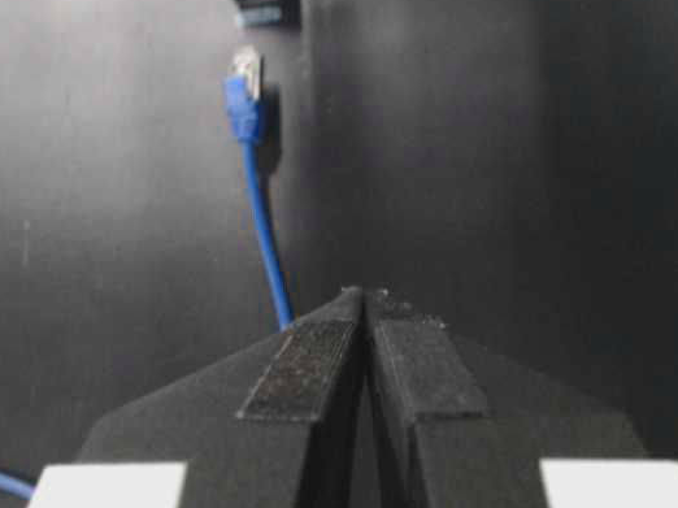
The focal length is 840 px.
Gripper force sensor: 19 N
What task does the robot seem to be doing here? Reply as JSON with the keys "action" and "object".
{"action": "pick up", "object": "blue cable"}
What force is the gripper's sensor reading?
19 N
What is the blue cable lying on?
A dark, flat surface
At what distance from the camera does the plug @ (247, 96) appear?
Approximately 31.3 centimetres.
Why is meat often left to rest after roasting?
Resting helps the meat keep its juices when it is cut.
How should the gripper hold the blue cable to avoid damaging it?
Gently, by the plug's body
